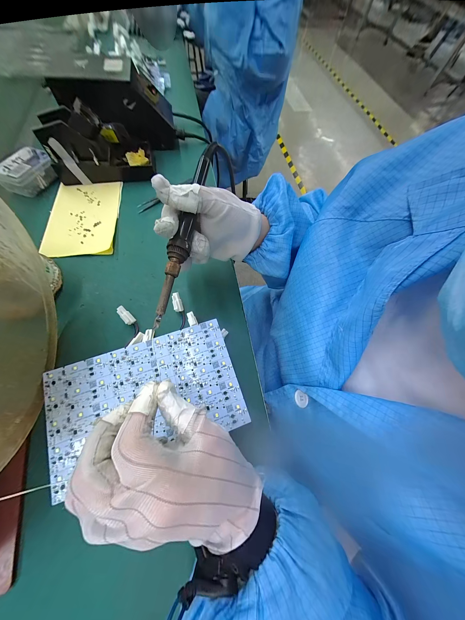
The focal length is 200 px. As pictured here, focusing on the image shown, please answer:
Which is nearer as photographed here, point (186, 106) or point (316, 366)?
point (316, 366)

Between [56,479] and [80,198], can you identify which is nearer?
[56,479]

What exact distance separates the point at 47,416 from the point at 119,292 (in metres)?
0.158

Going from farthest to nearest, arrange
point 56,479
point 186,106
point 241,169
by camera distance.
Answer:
point 241,169
point 186,106
point 56,479

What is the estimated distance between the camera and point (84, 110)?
1.048 feet

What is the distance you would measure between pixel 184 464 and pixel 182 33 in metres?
1.474

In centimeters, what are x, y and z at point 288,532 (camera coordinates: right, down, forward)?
(3.9, 15.6, 13.9)

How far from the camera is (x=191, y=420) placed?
0.143 m

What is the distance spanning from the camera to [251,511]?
0.138 m

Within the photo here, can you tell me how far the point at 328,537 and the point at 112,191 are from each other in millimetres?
522

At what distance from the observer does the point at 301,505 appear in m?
0.158

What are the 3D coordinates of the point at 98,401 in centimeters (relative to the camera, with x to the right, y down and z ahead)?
(-14.0, 9.5, 20.7)

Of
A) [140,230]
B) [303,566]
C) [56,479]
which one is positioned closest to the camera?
[303,566]

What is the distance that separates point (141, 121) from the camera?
1.253 ft

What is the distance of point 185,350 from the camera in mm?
229

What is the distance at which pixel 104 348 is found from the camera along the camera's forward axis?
0.803ft

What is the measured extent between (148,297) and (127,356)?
90mm

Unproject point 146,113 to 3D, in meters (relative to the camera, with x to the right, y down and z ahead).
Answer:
(-0.161, -0.370, 0.375)

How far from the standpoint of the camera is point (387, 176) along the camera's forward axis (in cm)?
18.2

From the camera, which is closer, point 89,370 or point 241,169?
point 89,370

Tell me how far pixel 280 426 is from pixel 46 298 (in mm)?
315

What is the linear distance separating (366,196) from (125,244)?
32.6 centimetres

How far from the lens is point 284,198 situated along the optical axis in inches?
8.82
